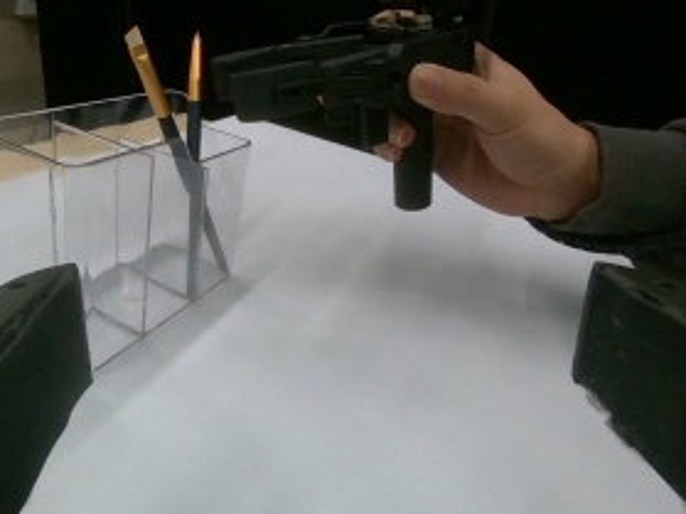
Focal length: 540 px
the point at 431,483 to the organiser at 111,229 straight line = 167 mm
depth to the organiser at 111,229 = 204 mm
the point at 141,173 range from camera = 207 mm
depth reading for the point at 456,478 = 232 mm
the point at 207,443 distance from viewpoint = 214 mm
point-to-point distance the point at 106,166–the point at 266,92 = 92 mm
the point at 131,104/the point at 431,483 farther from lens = The point at 131,104
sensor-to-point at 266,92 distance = 251 mm
